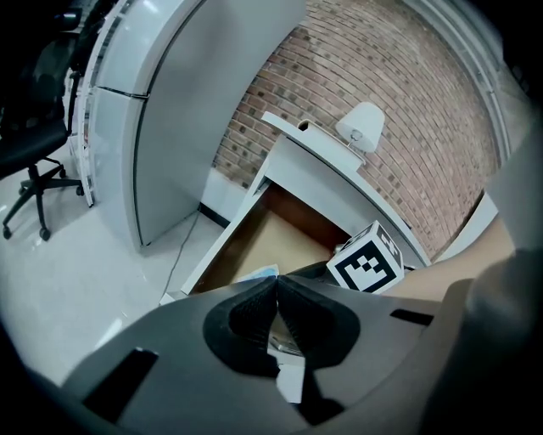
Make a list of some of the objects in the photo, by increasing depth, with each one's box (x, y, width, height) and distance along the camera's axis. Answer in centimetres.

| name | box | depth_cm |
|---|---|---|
| black and white marker cube | [327, 221, 77, 73] | 11.3 |
| white cabinet | [181, 134, 247, 160] | 35.5 |
| white table lamp | [336, 102, 48, 51] | 39.3 |

